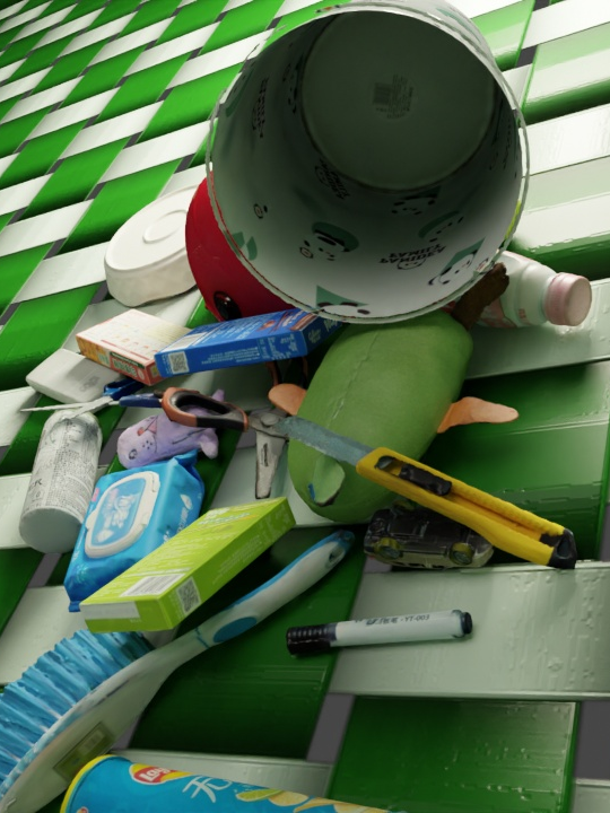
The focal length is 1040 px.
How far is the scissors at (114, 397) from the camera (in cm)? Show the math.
Edge pixels: (21, 411), (209, 404)
True span across the line of sight ≈ 18.1 cm
Span in the image = √((209 − 21)² + (411 − 404)²) = 188 px
Distance = focal length × true span ÷ span in the image = 1040 × 18.1 ÷ 188 = 100.1 cm
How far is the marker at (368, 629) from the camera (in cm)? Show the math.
Edge pixels: (286, 642), (473, 622)
True span across the line of sight ≈ 12.3 cm
Span in the image = √((473 − 286)² + (642 − 622)²) = 188 px
Distance = focal length × true span ÷ span in the image = 1040 × 12.3 ÷ 188 = 68.0 cm
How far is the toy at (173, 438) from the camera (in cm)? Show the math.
Edge pixels: (116, 449), (217, 436)
True span across the line of sight ≈ 9.2 cm
Span in the image = √((217 − 116)² + (449 − 436)²) = 102 px
Distance = focal length × true span ÷ span in the image = 1040 × 9.2 ÷ 102 = 93.8 cm
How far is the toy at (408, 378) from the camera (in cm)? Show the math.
Edge pixels: (287, 412), (502, 266)
True span across the line of sight ≈ 20.1 cm
Span in the image = √((502 − 287)² + (412 − 266)²) = 260 px
Distance = focal length × true span ÷ span in the image = 1040 × 20.1 ÷ 260 = 80.4 cm
